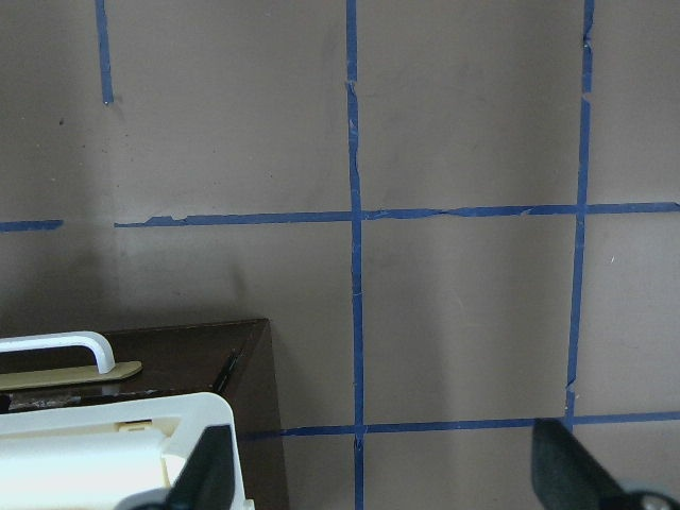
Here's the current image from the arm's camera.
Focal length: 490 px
Query: what is distance between the point at (544, 308) and the point at (443, 403)
(1) 12.8 in (2) 27.6 in (3) 59.5 in (4) 5.9 in
Result: (4)
Query: Looking at this photo, what's the depth of the point at (139, 321)?
(1) 20.4 in (2) 37.9 in
Result: (1)
Query: Tell me how far into the scene the point at (538, 411) sits, measured from the camera.
(1) 21.7 in (2) 6.2 in (3) 11.6 in
Result: (1)
Query: Please tell me the depth of the point at (497, 274) as seen from the camera.
(1) 20.7 in (2) 30.4 in
Result: (1)
Query: Determine whether the point at (443, 403) is positioned at a distance of less than 10 in from the camera.
(1) No (2) Yes
Result: (1)
Query: For this image, determine the depth of the point at (301, 58).
(1) 19.0 in (2) 37.8 in
Result: (1)
